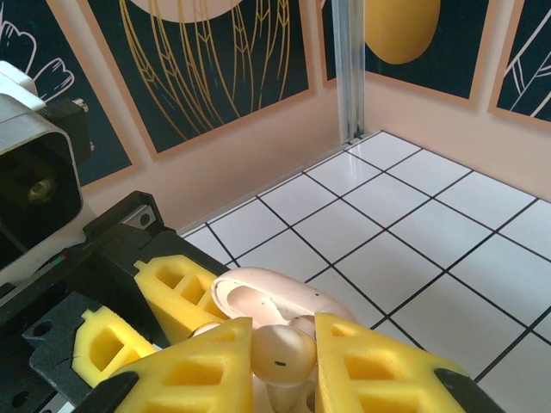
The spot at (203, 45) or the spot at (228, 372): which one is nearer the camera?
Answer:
the spot at (228, 372)
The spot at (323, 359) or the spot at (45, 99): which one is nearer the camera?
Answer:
the spot at (323, 359)
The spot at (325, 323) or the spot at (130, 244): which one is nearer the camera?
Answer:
the spot at (325, 323)
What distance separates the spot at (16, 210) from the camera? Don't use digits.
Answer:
four inches
